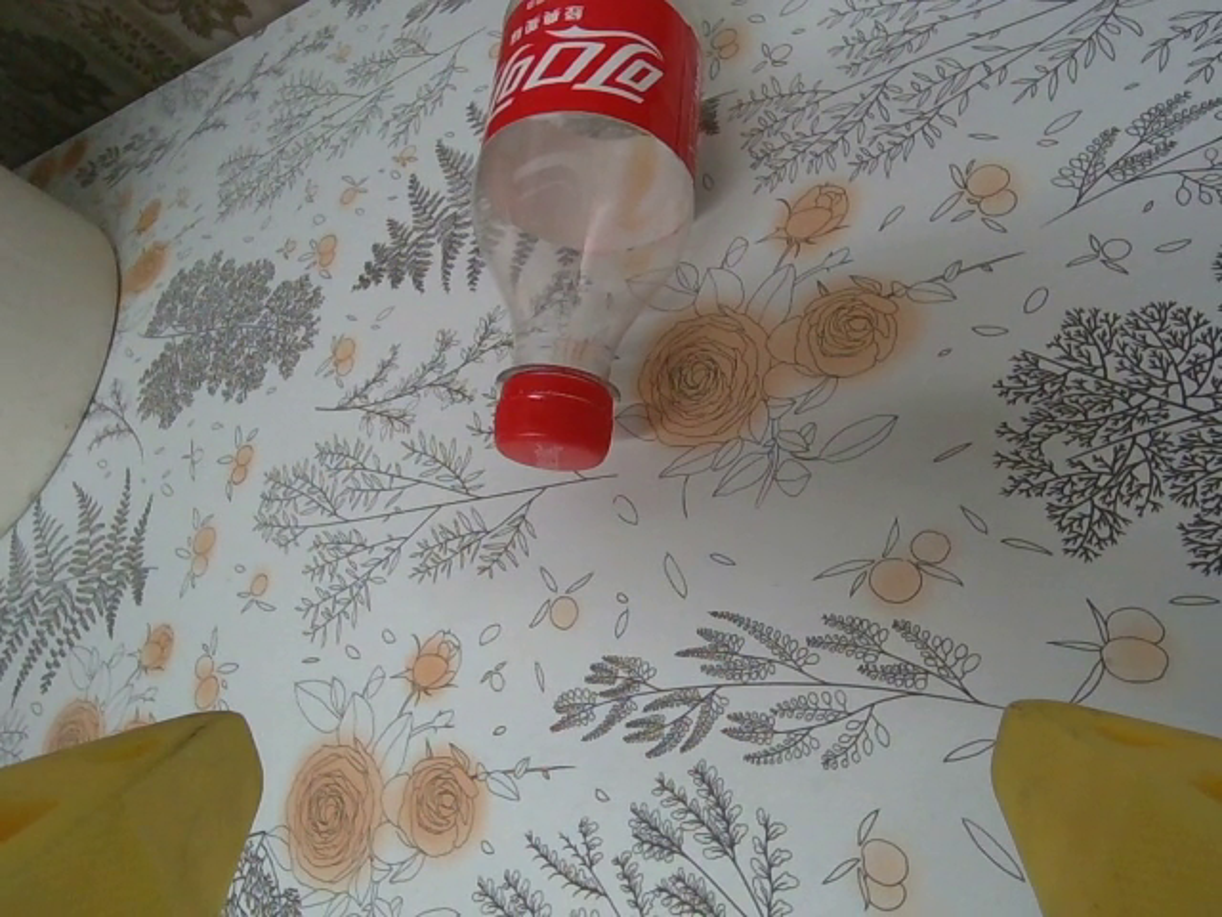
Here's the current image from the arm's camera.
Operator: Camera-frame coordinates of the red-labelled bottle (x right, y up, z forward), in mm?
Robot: -8, 78, 193
